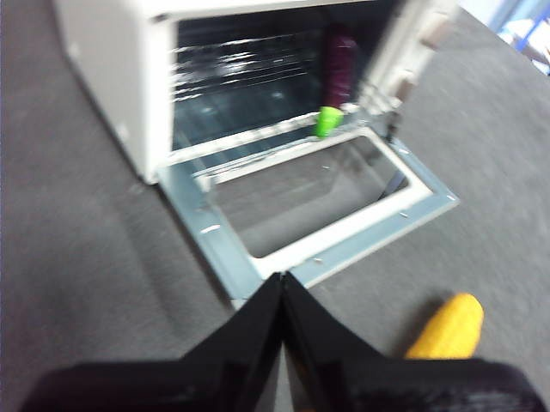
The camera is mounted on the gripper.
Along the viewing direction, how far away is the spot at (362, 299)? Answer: ~39.0 cm
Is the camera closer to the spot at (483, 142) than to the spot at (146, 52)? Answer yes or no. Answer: no
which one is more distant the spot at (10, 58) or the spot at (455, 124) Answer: the spot at (455, 124)
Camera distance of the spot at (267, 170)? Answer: ~45.7 cm
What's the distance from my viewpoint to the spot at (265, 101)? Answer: ~49.0 cm
